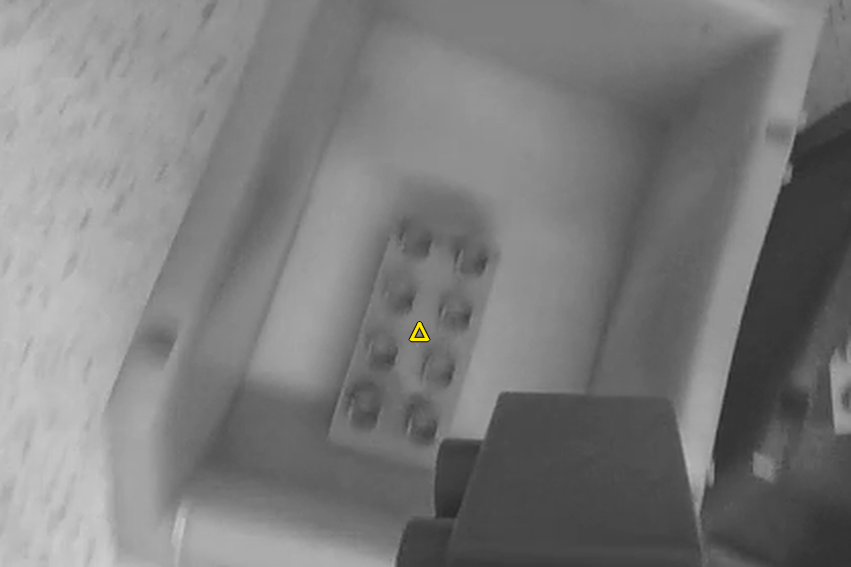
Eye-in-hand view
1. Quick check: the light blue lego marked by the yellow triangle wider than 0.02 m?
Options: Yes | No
Yes
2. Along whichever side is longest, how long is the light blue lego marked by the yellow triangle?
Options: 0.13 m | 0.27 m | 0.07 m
0.07 m
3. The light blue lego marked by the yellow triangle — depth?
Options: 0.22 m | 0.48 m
0.22 m
